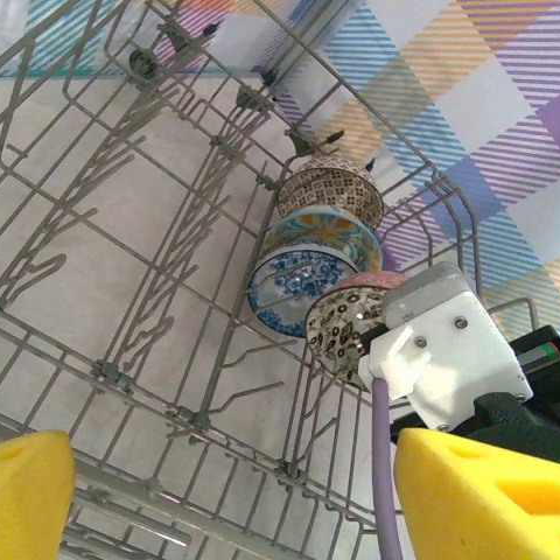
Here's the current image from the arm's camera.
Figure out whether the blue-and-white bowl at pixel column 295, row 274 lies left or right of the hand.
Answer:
right
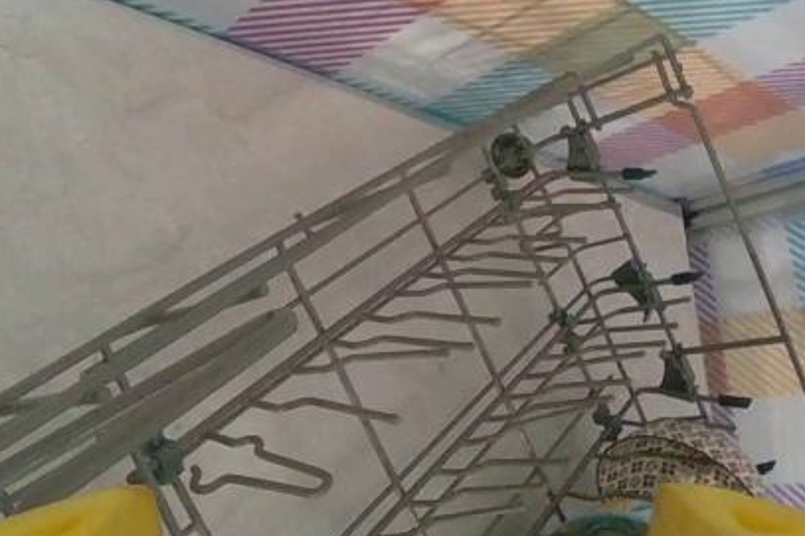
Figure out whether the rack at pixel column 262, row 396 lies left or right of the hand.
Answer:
left
